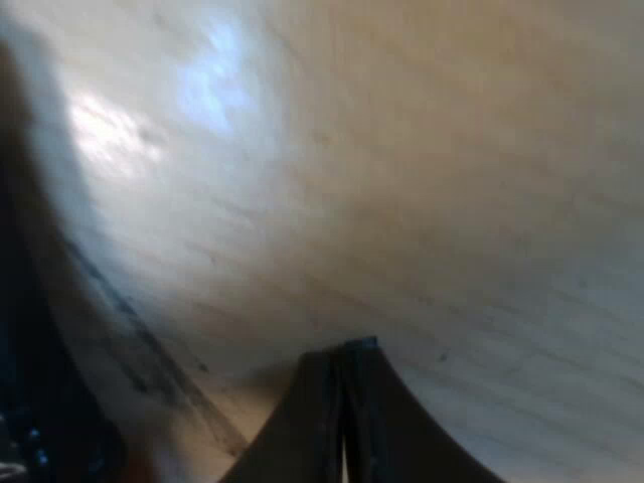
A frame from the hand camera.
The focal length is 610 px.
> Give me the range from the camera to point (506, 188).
~10.3 cm
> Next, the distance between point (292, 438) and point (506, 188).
~5.4 cm
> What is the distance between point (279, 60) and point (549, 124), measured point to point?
~4.4 cm
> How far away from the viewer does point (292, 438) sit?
~8.4 cm
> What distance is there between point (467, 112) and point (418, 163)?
~1.1 cm
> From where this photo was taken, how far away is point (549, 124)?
~10.0 cm
